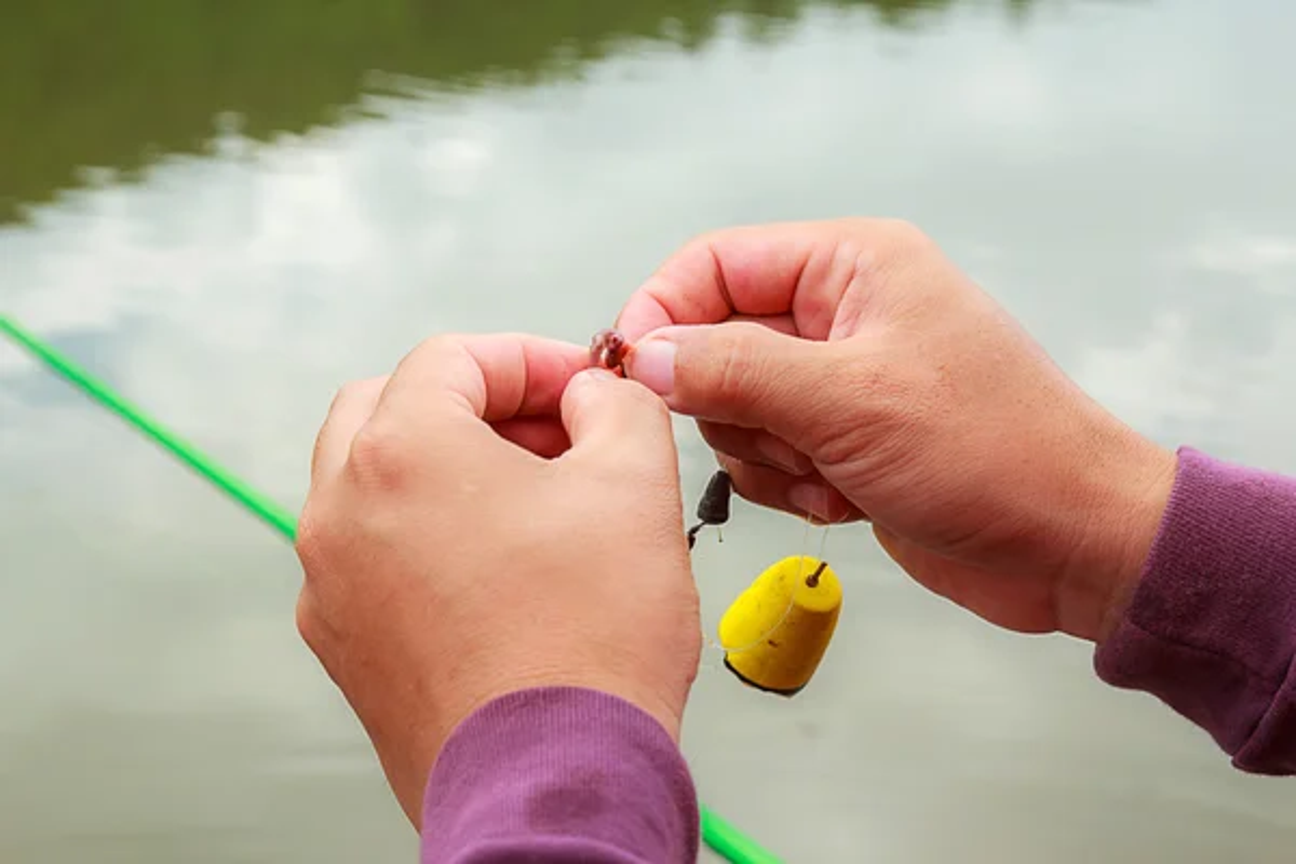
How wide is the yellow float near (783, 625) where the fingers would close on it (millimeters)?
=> ~29 mm
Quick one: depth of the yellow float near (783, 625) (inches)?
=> ~23.0 in
